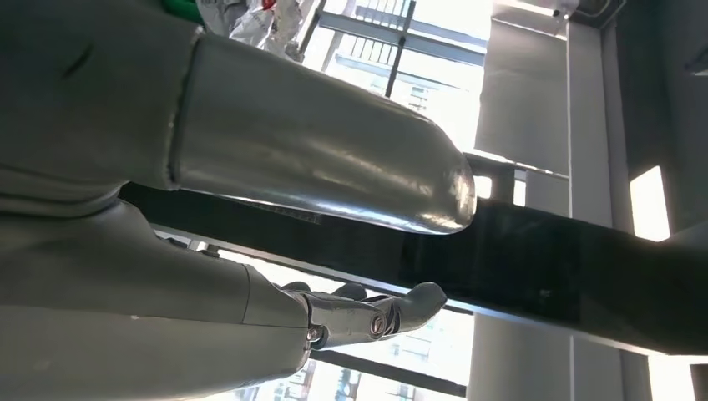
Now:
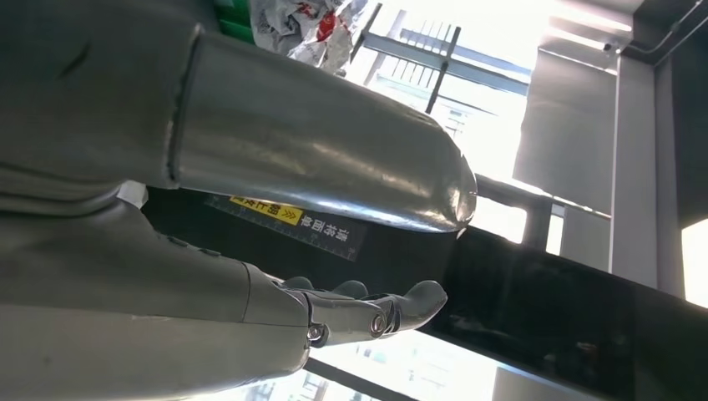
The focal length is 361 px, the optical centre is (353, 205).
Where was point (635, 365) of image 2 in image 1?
[583, 295]
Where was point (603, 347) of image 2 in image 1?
[555, 282]
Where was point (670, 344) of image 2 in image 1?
[611, 273]
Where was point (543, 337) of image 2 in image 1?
[503, 280]
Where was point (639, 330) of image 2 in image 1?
[586, 264]
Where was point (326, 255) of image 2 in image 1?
[294, 226]
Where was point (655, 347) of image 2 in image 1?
[599, 278]
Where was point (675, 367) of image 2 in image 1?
[616, 292]
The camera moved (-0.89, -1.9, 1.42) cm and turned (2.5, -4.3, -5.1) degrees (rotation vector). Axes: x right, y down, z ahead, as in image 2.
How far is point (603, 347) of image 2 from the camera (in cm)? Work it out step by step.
In image 1: (555, 282)
Lens distortion: small
With the camera's turn undone = (555, 282) rotated by (-2.5, 4.3, 5.1) degrees = (586, 323)
Shift in y = 323 - 347 = -24 px
Pixels from centre = 323 - 205 = 118 px
Depth = (focal length · move down - pixels from centre · move ahead) / shift = (361 · (-1.9) - 118 · 1.42) / (-24) = (-685.9 - 167.56) / (-24) = -853.46 / (-24) = 35.6 cm
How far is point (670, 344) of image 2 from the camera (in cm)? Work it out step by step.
In image 1: (611, 273)
Lens distortion: small
With the camera's turn undone = (611, 273) rotated by (-2.5, 4.3, 5.1) degrees = (649, 320)
Shift in y = 320 - 344 = -24 px
Pixels from centre = 320 - 205 = 115 px
Depth = (focal length · move down - pixels from centre · move ahead) / shift = (361 · (-1.9) - 115 · 1.42) / (-24) = (-685.9 - 163.3) / (-24) = -849.2 / (-24) = 35.4 cm
